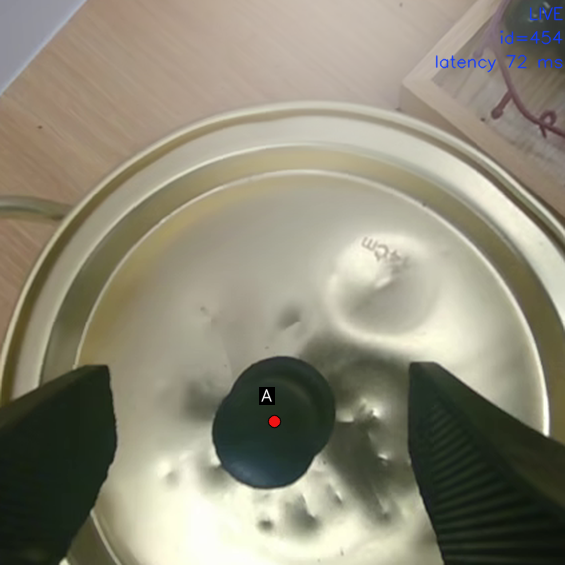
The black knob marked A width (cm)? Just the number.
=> 2.5
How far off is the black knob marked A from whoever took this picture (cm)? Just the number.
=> 11.1
